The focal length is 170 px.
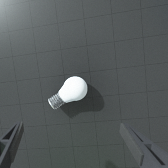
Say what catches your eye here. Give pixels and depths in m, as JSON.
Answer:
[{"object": "bulb", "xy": [69, 92], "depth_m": 0.160}]

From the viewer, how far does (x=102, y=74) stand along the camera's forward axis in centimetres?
18.3

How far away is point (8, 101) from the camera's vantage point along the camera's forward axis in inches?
7.17

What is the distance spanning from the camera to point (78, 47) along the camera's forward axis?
17.8cm

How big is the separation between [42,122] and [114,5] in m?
0.144

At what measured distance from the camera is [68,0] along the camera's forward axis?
0.565 ft

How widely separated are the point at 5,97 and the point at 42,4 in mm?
110

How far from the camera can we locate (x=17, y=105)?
18.3 centimetres

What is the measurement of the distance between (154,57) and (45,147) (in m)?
0.151

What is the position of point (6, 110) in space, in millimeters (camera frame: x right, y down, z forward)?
(-90, 31, 183)

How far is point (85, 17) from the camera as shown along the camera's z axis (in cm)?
17.5

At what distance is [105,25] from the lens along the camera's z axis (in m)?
0.177

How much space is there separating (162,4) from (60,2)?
97 millimetres

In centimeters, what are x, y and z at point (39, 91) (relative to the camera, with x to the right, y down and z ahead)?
(-5.0, 0.9, 18.2)

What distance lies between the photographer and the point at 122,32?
7.02 inches
